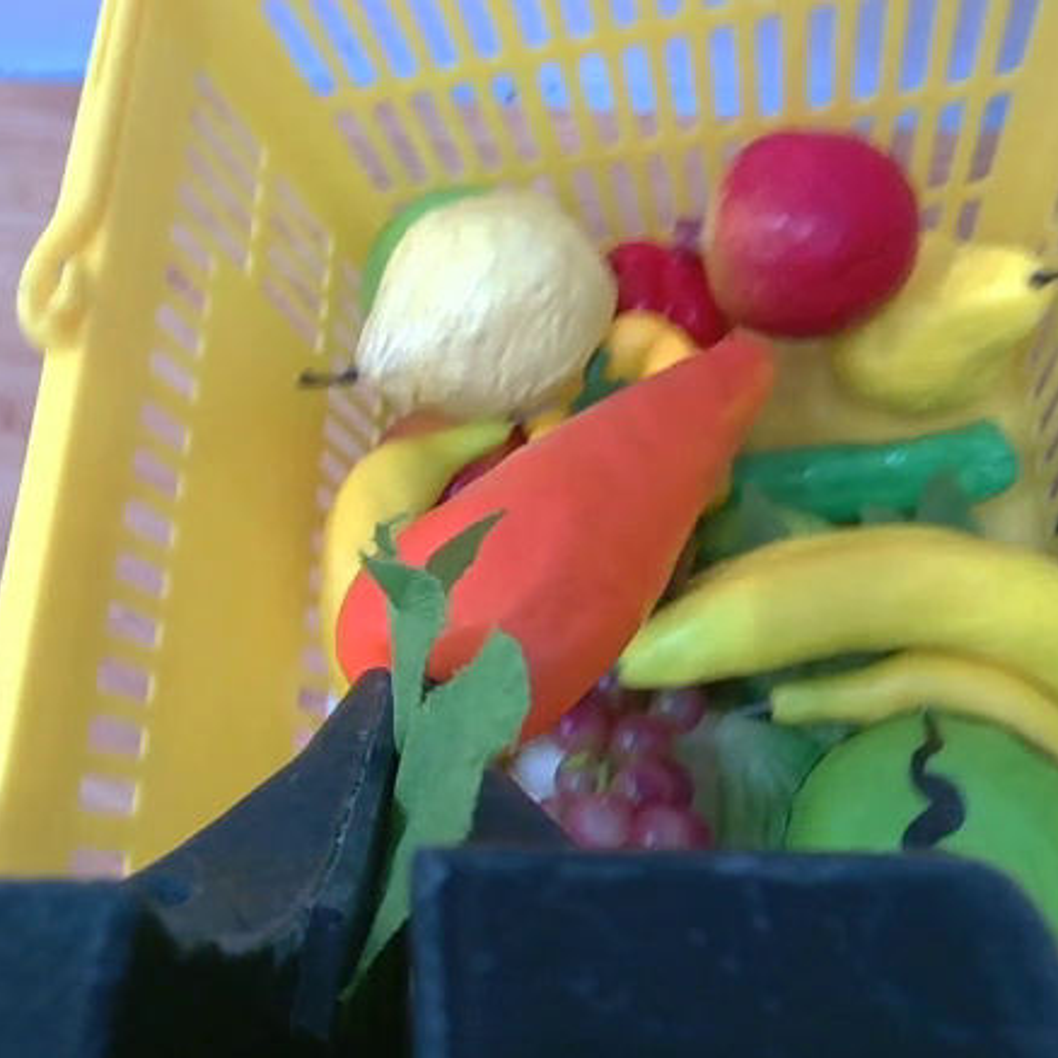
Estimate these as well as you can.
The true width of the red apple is 6.9 cm.
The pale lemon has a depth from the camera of 31.3 cm.
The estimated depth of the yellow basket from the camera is 31.6 cm.
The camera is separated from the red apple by 34.3 cm.
